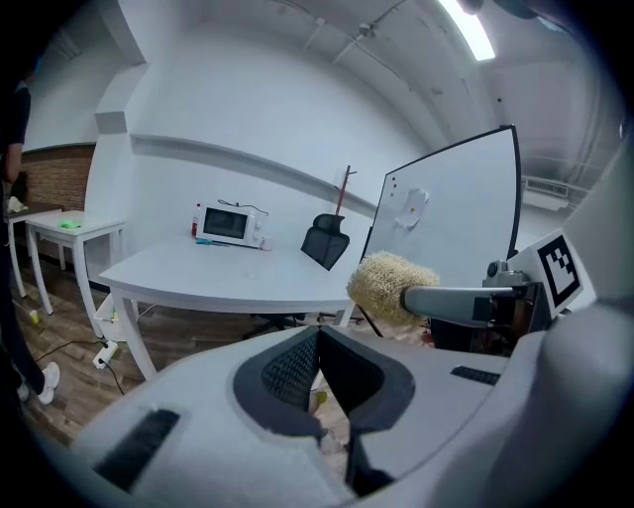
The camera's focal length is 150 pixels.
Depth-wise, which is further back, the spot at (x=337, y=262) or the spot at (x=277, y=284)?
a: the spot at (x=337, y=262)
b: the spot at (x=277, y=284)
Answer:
a: the spot at (x=337, y=262)
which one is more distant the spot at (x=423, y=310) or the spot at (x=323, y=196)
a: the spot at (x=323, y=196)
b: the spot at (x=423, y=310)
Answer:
a: the spot at (x=323, y=196)
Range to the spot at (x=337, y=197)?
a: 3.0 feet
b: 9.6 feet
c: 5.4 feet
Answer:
c: 5.4 feet
